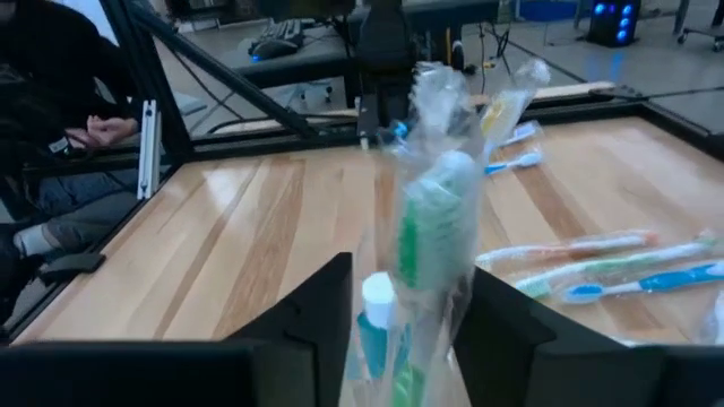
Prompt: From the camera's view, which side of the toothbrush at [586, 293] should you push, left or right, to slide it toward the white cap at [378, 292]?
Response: right

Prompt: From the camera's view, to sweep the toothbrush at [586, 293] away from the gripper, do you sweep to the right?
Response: yes

